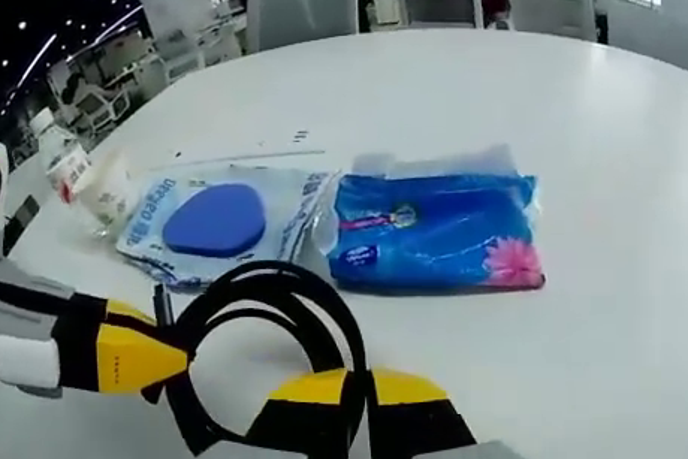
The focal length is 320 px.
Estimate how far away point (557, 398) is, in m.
0.126
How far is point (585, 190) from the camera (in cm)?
22.4
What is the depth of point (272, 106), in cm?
45.9
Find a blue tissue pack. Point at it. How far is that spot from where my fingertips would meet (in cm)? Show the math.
Where the fingertips would meet: at (379, 357), depth ≈ 12.8 cm
Blue tissue pack: at (437, 230), depth ≈ 18.4 cm
Ahead = object depth − fingertip depth = 18.4 − 12.8 = 5.6 cm
Right of the fingertips ≈ 3.9 cm
Down from the fingertips ≈ -5.4 cm
Distance = √(ahead² + right² + down²) = √(5.6² + 3.9² + (-5.4)²) = 8.7 cm
